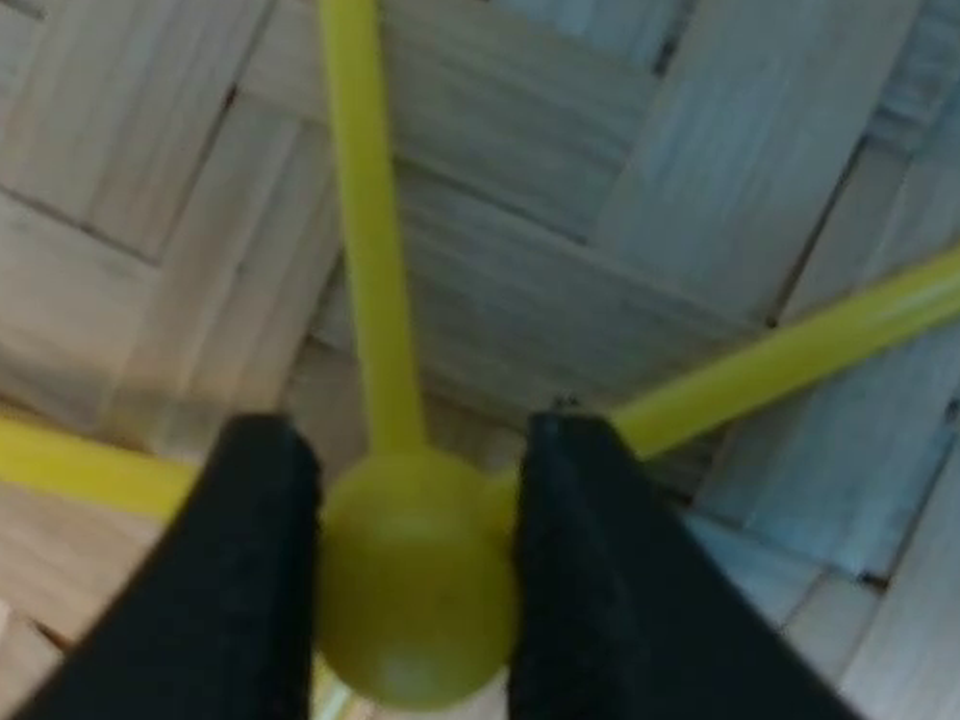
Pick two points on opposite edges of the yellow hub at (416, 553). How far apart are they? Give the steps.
True size: about 1.7 cm
Edge pixels: (416, 451), (416, 709)
Apparent size = 709 - 451 = 258 px
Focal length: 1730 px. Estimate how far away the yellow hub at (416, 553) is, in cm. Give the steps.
Depth = focal length * true size / apparent size = 1730 * 1.7 / 258 = 11.4 cm
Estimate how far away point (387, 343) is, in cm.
12.9
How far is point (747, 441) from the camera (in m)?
0.13
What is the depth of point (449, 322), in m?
0.13
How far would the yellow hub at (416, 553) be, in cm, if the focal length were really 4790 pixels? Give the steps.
Depth = focal length * true size / apparent size = 4790 * 1.7 / 258 = 31.6 cm
